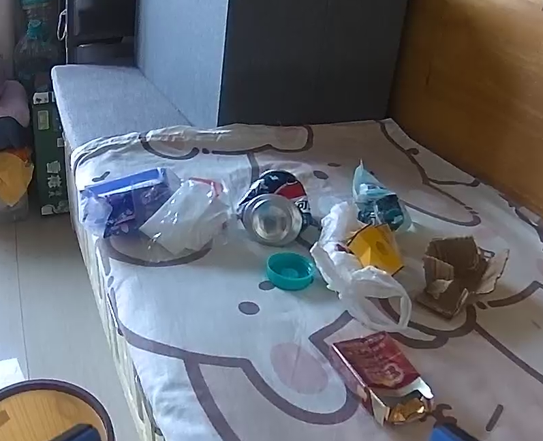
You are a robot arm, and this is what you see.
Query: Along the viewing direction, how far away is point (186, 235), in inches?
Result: 21.1 inches
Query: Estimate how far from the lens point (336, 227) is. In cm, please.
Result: 53.9 centimetres
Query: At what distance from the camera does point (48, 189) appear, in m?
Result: 1.583 metres
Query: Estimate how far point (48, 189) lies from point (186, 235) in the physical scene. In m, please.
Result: 1.241 metres
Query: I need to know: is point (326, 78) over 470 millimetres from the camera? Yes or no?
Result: yes
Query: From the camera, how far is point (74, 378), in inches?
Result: 40.8 inches
